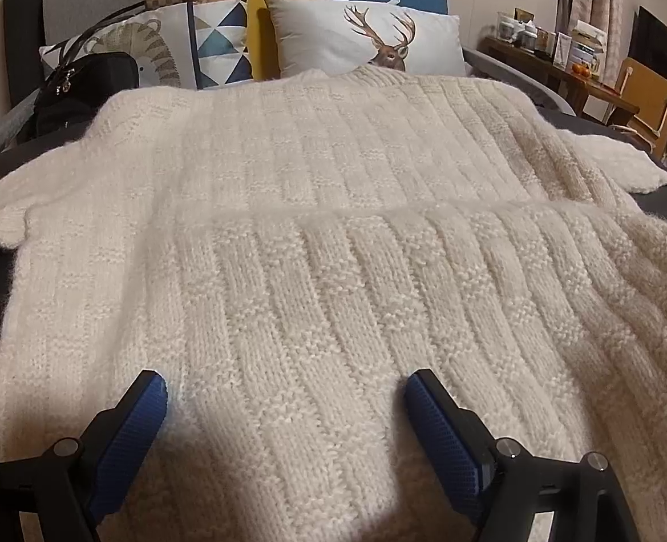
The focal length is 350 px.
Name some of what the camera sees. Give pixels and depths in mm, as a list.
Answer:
- white knit sweater (290, 255): 145 mm

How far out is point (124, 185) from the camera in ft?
0.600

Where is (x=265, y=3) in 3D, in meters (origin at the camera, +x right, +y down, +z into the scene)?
(-0.132, -0.625, 0.632)

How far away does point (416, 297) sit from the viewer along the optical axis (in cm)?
13.5

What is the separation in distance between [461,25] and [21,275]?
1.484 meters

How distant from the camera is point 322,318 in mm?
127

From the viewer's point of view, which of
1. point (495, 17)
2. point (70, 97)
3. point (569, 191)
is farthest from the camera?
point (495, 17)

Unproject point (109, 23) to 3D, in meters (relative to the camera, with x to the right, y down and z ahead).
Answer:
(-0.457, -0.554, 0.501)

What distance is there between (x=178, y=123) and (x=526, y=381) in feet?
0.921

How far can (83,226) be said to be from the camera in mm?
148

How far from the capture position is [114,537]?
0.068m

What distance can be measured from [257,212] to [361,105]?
0.170 m

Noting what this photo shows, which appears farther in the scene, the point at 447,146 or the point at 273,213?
the point at 447,146

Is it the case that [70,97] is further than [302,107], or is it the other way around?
[70,97]

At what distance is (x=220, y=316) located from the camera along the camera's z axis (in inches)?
4.88

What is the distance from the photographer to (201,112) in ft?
0.831

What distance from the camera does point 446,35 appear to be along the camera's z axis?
71.3 centimetres

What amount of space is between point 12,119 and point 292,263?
74.5cm
